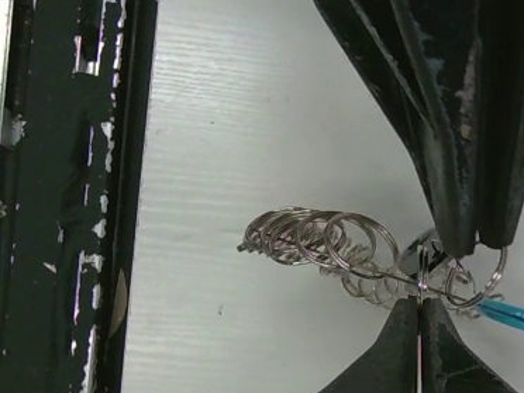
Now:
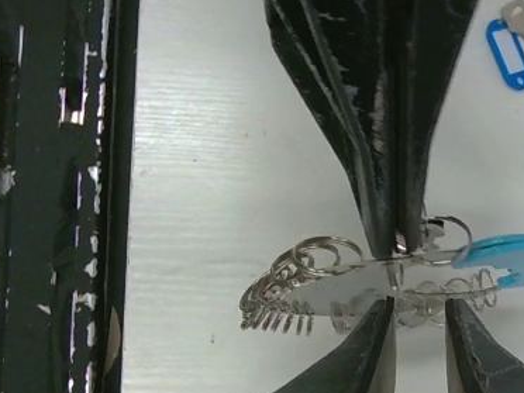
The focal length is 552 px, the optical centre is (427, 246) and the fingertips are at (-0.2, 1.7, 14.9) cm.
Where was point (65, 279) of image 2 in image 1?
[72, 238]
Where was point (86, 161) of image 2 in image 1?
[99, 116]
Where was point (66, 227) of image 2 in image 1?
[76, 184]
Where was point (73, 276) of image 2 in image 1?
[81, 236]
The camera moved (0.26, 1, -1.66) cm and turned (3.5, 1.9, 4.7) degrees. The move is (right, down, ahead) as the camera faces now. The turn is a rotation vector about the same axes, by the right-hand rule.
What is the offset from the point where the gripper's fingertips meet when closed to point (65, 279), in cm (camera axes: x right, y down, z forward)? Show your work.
Match in image 1: (72, 238)
Lens distortion: small
Corrected for the turn = (72, 238) rotated by (-3.5, -1.9, -4.7) degrees = (47, 303)
Disparity in y = 303 - 279 = 24 px
Pixels from centre = 303 - 246 = 57 px
Depth = (focal length × move down - pixels from centre × move ahead) / disparity = (552 × 1 - 57 × (-1.66)) / 24 = (552 - (-94.62)) / 24 = 646.62 / 24 = 26.9 cm
Right of the camera ≈ -17.9 cm
Down from the camera ≈ 1.6 cm
From the fingertips = (right, down, depth) - fingertips = (-17.9, 1.6, 26.9) - (-0.2, 1.7, 14.9) = (-17.7, -0.1, 12.0) cm
Would closing now pinch that exact spot? no
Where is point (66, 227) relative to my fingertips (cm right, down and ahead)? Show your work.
Match in image 1: (76, 184)
Lens distortion: small
Corrected for the turn = (76, 184) rotated by (-3.5, -1.9, -4.7) degrees = (48, 247)
Disparity in y = 247 - 227 = 20 px
Pixels from centre = 247 - 246 = 1 px
Depth = (focal length × move down - pixels from centre × move ahead) / disparity = (552 × 1 - 1 × (-1.66)) / 20 = (552 - (-1.66)) / 20 = 553.66 / 20 = 27.7 cm
Right of the camera ≈ -18.3 cm
Down from the camera ≈ -1.0 cm
From the fingertips = (right, down, depth) - fingertips = (-18.3, -1.0, 27.7) - (-0.2, 1.7, 14.9) = (-18.1, -2.7, 12.8) cm
Would closing now pinch that exact spot? no
